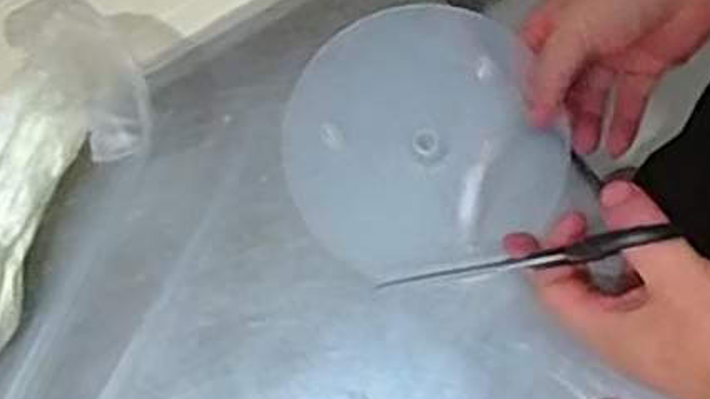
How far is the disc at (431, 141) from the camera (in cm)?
52.3
